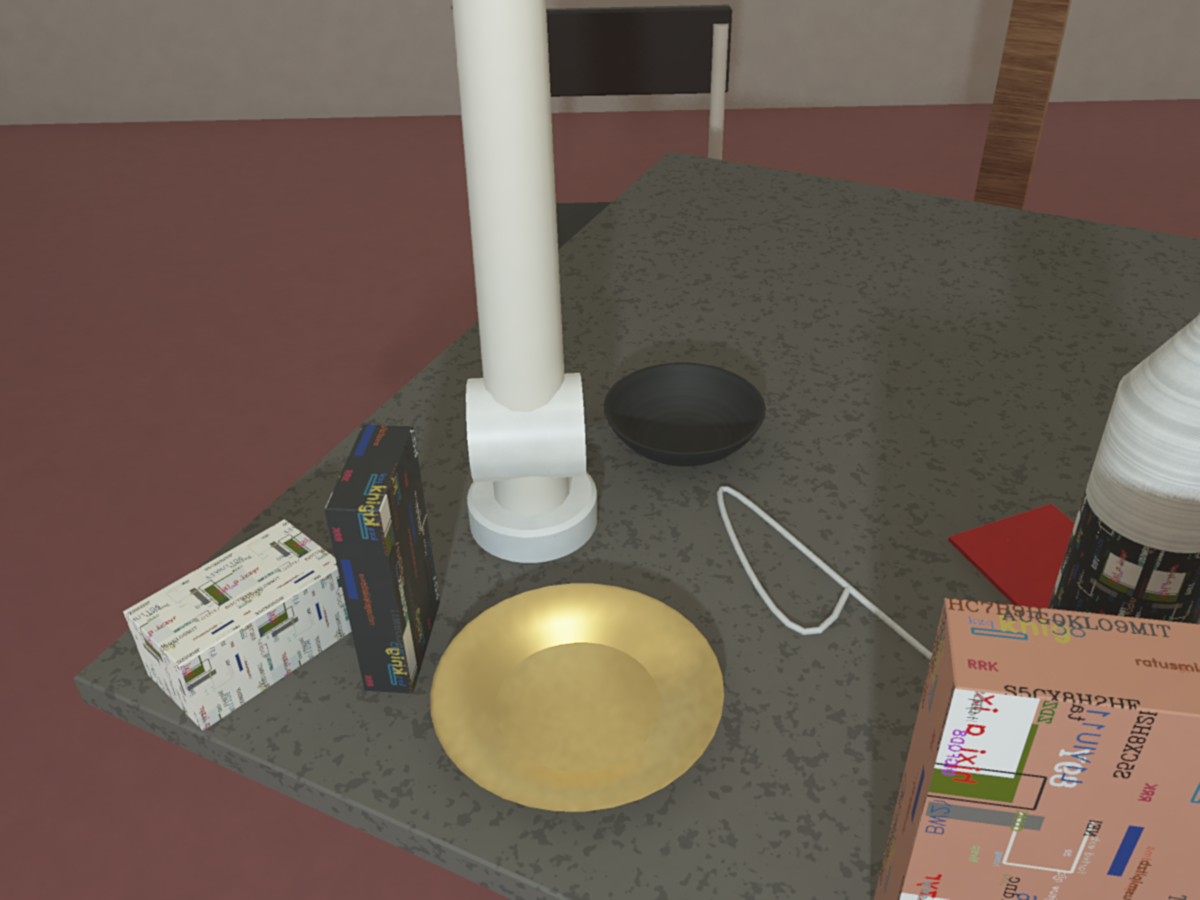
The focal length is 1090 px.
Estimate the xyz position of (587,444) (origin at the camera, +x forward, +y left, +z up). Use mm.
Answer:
(1008, 12, 5)

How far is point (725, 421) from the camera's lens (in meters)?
1.02

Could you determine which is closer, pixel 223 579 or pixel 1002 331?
pixel 223 579

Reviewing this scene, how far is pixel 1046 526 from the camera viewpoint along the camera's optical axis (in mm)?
898

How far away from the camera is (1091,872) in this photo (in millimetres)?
492

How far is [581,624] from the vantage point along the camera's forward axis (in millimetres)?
813

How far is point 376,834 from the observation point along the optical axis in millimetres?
713

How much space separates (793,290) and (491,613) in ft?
1.97

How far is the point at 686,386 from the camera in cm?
104.2

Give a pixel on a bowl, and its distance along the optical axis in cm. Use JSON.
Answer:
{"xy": [684, 413], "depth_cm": 103.7}

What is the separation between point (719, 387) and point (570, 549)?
247 mm

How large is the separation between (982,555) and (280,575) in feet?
1.77

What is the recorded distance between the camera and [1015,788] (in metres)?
0.47

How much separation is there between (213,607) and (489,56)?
1.365 ft

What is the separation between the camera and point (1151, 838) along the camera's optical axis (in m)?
0.47

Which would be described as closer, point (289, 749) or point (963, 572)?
point (289, 749)

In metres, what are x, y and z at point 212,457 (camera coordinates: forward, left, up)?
(2.370, 0.839, -0.016)
